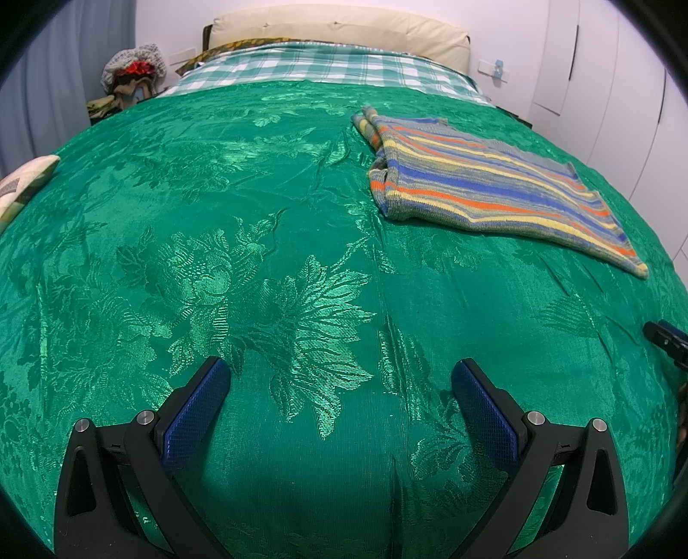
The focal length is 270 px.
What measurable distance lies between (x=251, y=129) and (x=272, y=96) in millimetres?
274

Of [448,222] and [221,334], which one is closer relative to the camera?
[221,334]

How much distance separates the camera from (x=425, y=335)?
105 millimetres

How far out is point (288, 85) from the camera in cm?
60.6

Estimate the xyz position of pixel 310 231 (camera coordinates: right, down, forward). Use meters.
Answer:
(-0.016, -0.028, 0.142)

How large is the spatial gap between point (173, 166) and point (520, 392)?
0.304m

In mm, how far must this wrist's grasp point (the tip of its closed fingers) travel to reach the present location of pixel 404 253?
62

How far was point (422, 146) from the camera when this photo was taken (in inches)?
8.70

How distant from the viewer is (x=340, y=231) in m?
0.144

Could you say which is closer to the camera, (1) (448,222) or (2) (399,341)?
(2) (399,341)

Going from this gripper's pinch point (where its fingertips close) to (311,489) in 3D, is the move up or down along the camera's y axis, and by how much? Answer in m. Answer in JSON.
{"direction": "down", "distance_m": 0.030}

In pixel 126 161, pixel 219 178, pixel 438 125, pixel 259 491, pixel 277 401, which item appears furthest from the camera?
pixel 438 125

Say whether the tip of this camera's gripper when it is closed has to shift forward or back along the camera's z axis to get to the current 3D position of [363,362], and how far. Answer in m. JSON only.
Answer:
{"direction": "back", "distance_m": 0.034}

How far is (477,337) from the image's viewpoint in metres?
0.105

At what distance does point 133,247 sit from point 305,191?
0.119 metres

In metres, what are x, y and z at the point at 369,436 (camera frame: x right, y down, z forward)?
(0.010, 0.051, 0.078)

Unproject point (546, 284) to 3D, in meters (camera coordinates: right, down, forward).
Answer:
(0.132, 0.000, 0.130)

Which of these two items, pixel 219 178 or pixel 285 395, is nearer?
pixel 285 395

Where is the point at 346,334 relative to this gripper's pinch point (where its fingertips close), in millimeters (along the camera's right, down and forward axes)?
(3, -15, -27)

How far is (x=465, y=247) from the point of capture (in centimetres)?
14.6

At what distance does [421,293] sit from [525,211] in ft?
0.467

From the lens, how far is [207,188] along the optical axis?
169 millimetres

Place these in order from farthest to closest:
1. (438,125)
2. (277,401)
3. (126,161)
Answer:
(438,125), (126,161), (277,401)

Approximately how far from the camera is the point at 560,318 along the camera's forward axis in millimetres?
113

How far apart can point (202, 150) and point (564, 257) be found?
346mm

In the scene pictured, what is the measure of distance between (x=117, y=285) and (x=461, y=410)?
17.3cm

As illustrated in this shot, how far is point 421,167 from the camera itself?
0.191 m
